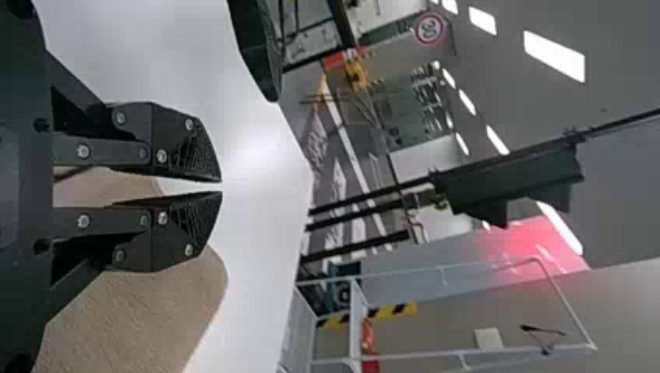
How much distance lies between the point at column 273, row 210 and the point at column 575, row 17, point to point? (in centimeters) Don't use digits.
Four hundred twenty-eight centimetres
Along the viewing direction, how far away is the point at column 108, row 69? (in centimeters) Don't use digits.
Thirty-two centimetres
What's the depth of the point at column 575, row 17 in this frame? (in centimeters) Don't use digits.
Three hundred forty-eight centimetres
Measure how far the point at column 308, row 266 and the point at column 388, row 122 are from each other. (in centimeters) Don't use digits.
Six hundred fifty-six centimetres
Tell which is farther away: the point at column 131, row 75 or the point at column 273, row 210.
The point at column 273, row 210
How far from the camera would you say the point at column 308, row 266 is? (in centimeters) Don't use digits.
Two hundred sixty-eight centimetres
Which is nearer in depth, the point at column 388, row 122 or the point at column 579, row 64?
The point at column 579, row 64
